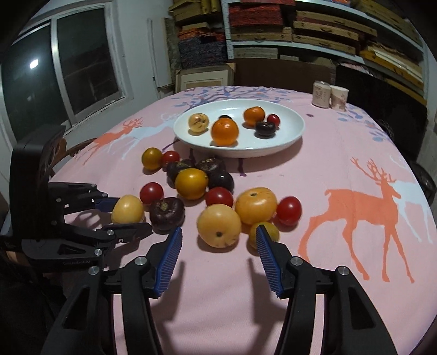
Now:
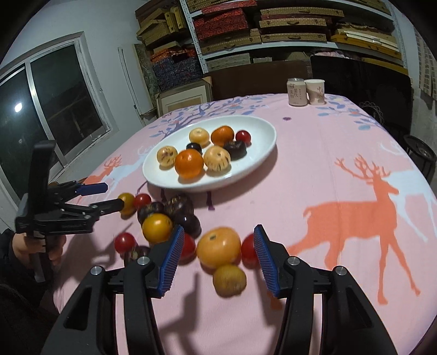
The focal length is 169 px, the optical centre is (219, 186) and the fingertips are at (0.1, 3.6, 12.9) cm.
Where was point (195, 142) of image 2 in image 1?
[227, 115]
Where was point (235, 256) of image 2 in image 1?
[270, 216]
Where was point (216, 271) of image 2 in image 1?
[252, 228]
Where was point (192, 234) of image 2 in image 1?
[230, 190]
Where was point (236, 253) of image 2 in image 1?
[272, 213]
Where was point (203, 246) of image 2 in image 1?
[243, 201]
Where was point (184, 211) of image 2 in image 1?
[220, 170]
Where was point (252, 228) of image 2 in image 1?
[283, 195]
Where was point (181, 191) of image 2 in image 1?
[215, 153]
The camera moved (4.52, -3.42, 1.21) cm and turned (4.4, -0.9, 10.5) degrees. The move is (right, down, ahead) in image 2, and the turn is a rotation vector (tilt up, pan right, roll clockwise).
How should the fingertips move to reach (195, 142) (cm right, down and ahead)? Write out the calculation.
In image 1: (227, 115)
Lens distortion: small
With the camera's turn undone = (227, 115) rotated by (-4.4, 0.9, -10.5) degrees = (218, 129)
Disparity in x = 218 - 195 = 23 px
Pixels from centre = 218 - 219 = -1 px
Depth = (focal length * move right - pixels from centre * move ahead) / disparity = (169 * 4.52 - (-1) * 1.21) / 23 = (763.88 - (-1.21)) / 23 = 765.09 / 23 = 33.3 cm
Right of the camera: about -5.1 cm
Down from the camera: about -9.0 cm
Offset = (right, down, depth) - fingertips = (-5.1, -9.0, 33.3) - (0.1, 3.6, 12.9) = (-5.2, -12.6, 20.4) cm
Between the fingers? no
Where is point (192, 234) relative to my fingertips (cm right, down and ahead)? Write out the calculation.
In image 1: (230, 190)
Lens distortion: small
With the camera's turn undone = (230, 190) rotated by (-4.4, 0.9, -10.5) degrees = (234, 201)
Disparity in x = 234 - 192 = 42 px
Pixels from centre = 234 - 219 = 15 px
Depth = (focal length * move right - pixels from centre * move ahead) / disparity = (169 * 4.52 - 15 * 1.21) / 42 = (763.88 - 18.15) / 42 = 745.73 / 42 = 17.8 cm
Right of the camera: about -3.0 cm
Down from the camera: about 5.3 cm
Offset = (right, down, depth) - fingertips = (-3.0, 5.3, 17.8) - (0.1, 3.6, 12.9) = (-3.1, 1.7, 4.9) cm
Between the fingers? no
